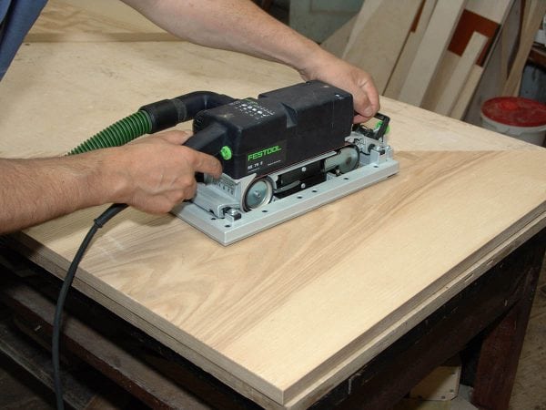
The depth of point (490, 258) is 147cm.
From the viewpoint of this photo, the aluminum base plate is 150cm away.
The aluminum base plate seen at (284, 204) and the green dust hose seen at (117, 133) sit about 24cm from each other.
The distance of point (454, 209) from the belt sander seen at (281, 158) is about 26cm.
The depth of the belt sander is 147cm.
The green dust hose appears at a camera distance of 148cm.
The 3D distance between point (116, 154) and point (490, 258) comes to 51cm.
